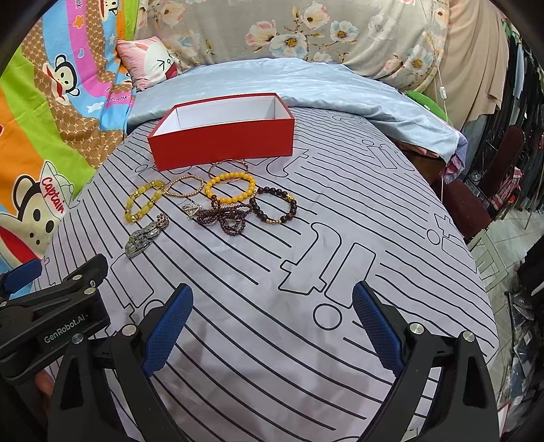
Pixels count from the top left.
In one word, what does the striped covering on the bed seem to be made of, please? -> Fabric
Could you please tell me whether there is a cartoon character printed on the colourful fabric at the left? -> Yes, the colourful fabric at the left has a cartoon character printed on it.
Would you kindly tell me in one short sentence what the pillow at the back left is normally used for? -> It is normally used to support the head while resting or sleeping.
Say the depth of point (354,201). Tell me briefly. -> 264 mm from the camera.
